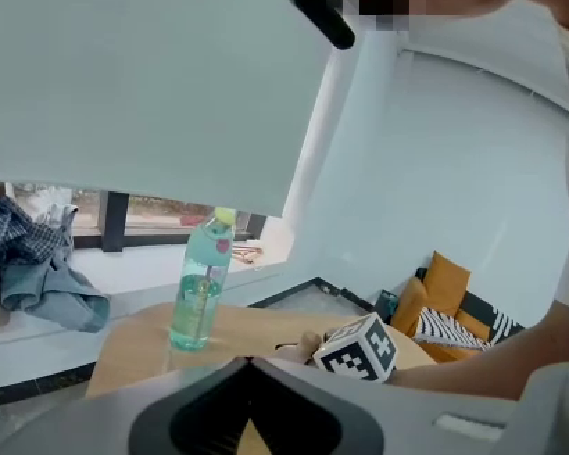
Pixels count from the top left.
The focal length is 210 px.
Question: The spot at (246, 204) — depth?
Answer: about 1.07 meters

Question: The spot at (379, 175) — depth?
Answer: about 2.07 meters

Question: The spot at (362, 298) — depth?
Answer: about 2.11 meters

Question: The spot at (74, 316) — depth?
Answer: about 0.28 meters

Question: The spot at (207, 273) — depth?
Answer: about 0.30 meters

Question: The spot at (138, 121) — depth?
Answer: about 0.53 meters

